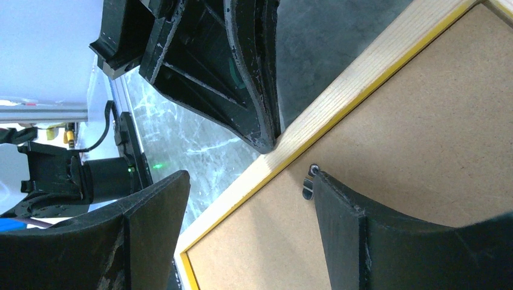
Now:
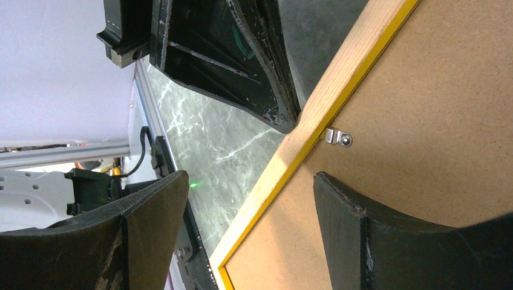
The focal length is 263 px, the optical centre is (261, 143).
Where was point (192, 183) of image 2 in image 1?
[158, 167]
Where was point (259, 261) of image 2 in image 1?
[222, 254]
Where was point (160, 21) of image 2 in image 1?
[158, 44]
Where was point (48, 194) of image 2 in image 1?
[1, 170]
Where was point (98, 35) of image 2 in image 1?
[91, 45]
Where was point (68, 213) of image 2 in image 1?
[23, 191]
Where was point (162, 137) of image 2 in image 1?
[128, 113]
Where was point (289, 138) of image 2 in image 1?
[265, 156]
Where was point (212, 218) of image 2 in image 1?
hidden
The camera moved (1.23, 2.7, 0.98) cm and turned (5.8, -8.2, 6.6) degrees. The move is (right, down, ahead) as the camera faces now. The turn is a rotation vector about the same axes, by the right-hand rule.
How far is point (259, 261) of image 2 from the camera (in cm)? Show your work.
Same point in image 1: (222, 254)
Lens distortion: small
Corrected for the turn = (222, 254) rotated by (-5.8, 8.2, -6.6) degrees = (274, 288)
Shift in y = 288 - 261 = 27 px
Pixels from centre = 288 - 143 = 145 px
Depth = (focal length · move down - pixels from centre · move ahead) / shift = (263 · 2.7 - 145 · 0.98) / 27 = (710.1 - 142.1) / 27 = 568 / 27 = 21.0 cm
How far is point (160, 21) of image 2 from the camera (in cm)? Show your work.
Same point in image 1: (158, 44)
Lens distortion: small
Corrected for the turn = (158, 44) rotated by (-5.8, 8.2, -6.6) degrees = (193, 86)
Shift in y = 86 - 21 = 65 px
Pixels from centre = 86 - 143 = -57 px
Depth = (focal length · move down - pixels from centre · move ahead) / shift = (263 · 2.7 - (-57) · 0.98) / 65 = (710.1 - (-55.86)) / 65 = 765.96 / 65 = 11.8 cm
